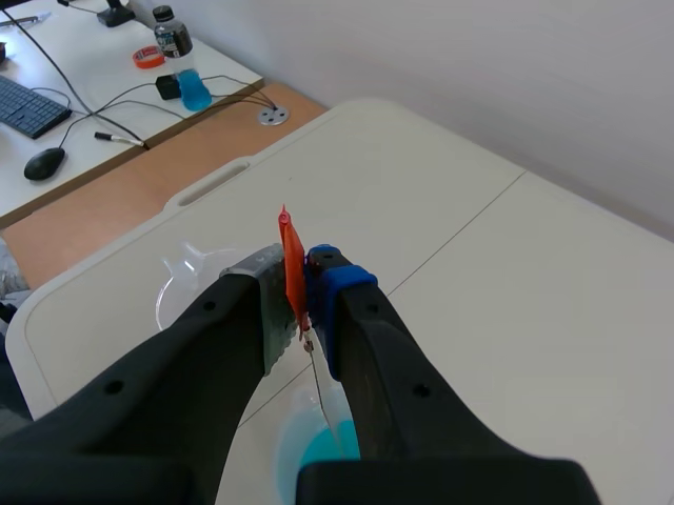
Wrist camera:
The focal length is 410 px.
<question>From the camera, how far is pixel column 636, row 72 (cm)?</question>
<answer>47.1 centimeters</answer>
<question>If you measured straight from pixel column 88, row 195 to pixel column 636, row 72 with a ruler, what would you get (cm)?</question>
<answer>95.1 centimeters</answer>
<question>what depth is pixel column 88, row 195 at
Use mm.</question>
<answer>848 millimeters</answer>
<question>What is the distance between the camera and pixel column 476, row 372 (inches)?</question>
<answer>14.0 inches</answer>
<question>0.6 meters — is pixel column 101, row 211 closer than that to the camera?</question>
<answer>No</answer>
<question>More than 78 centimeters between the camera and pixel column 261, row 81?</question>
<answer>Yes</answer>
